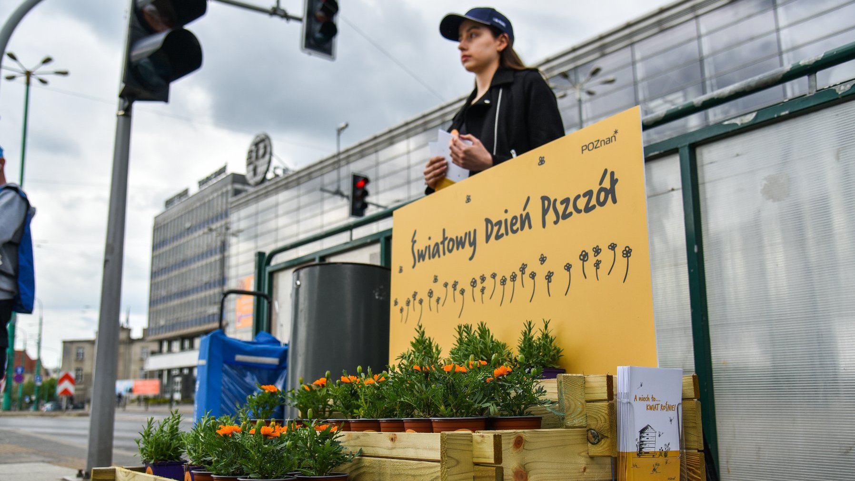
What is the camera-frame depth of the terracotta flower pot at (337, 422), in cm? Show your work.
Opposite edges: (322, 421), (349, 422)
True size across the line of sight ≈ 9.7 cm
Apparent size = sqrt((349 - 322)^2 + (422 - 421)^2) = 27 px
Focal length ≈ 710 px
Depth = focal length * true size / apparent size = 710 * 9.7 / 27 = 255.1 cm
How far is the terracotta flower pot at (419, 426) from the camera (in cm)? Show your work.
Opposite edges: (403, 425), (432, 425)
True size across the line of sight ≈ 8.7 cm
Apparent size = 432 - 403 = 29 px
Depth = focal length * true size / apparent size = 710 * 8.7 / 29 = 213.0 cm
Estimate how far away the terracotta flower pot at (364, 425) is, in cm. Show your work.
Opposite edges: (350, 425), (379, 425)
True size across the line of sight ≈ 10.0 cm
Apparent size = 379 - 350 = 29 px
Depth = focal length * true size / apparent size = 710 * 10.0 / 29 = 244.8 cm
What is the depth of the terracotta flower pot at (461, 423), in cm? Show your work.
Opposite edges: (432, 425), (485, 423)
True size across the line of sight ≈ 15.2 cm
Apparent size = sqrt((485 - 432)^2 + (425 - 423)^2) = 53 px
Depth = focal length * true size / apparent size = 710 * 15.2 / 53 = 203.6 cm
